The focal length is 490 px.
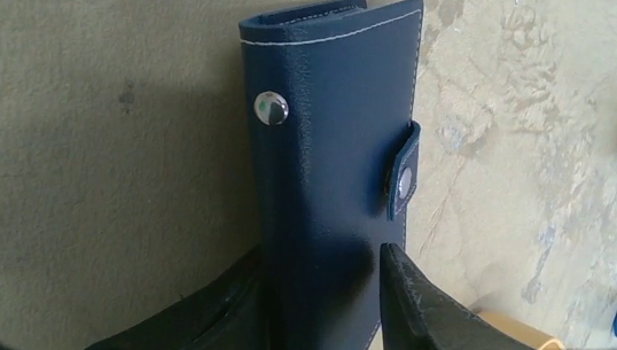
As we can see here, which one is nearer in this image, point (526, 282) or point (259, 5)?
point (259, 5)

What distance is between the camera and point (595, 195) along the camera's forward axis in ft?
1.21

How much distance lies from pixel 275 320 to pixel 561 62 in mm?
232

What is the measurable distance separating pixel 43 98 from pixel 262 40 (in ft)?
0.16

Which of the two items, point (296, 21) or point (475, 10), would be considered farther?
point (475, 10)

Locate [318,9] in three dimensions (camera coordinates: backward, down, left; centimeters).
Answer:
(-13.1, -4.4, -0.3)

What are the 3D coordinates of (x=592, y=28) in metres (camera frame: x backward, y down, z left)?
(-0.286, -0.090, -0.175)

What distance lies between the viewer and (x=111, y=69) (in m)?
0.11

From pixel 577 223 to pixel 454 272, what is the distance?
17.5 cm

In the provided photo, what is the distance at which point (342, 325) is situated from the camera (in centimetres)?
13.4

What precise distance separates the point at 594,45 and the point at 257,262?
0.910ft

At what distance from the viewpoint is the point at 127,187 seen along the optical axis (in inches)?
4.77

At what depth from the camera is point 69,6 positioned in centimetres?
10.3

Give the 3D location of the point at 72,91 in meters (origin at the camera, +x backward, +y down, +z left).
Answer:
(-0.108, -0.018, 0.049)

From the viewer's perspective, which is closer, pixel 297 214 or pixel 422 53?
pixel 297 214

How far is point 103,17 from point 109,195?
4.0 cm

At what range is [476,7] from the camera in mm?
198

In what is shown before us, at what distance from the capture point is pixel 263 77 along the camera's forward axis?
94 mm

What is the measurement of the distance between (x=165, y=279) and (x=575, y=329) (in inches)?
16.62

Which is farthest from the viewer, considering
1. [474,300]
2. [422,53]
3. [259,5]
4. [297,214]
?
[474,300]

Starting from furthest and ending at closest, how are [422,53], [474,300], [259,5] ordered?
[474,300]
[422,53]
[259,5]

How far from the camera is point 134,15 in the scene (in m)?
0.11

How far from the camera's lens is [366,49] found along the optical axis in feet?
0.37
